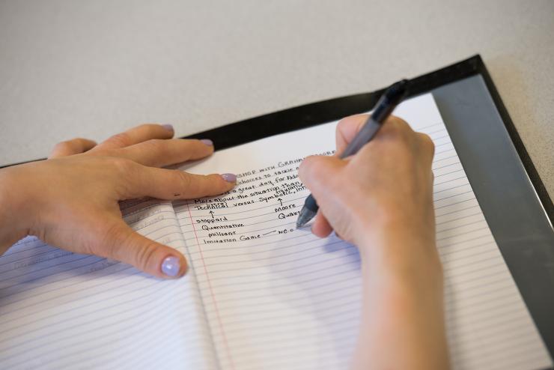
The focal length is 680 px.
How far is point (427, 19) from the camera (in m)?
0.718
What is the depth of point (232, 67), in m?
0.723
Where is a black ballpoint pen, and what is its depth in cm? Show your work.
Location: (362, 138)
Edge pixels: (296, 228), (406, 79)
Size in the image = sqrt((406 - 296)**2 + (228 - 79)**2) = 185 px
True size ~ 13.0 cm
Depth = focal length * true size / size in the image = 680 * 13.0 / 185 = 47.8 cm
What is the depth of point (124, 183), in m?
0.565
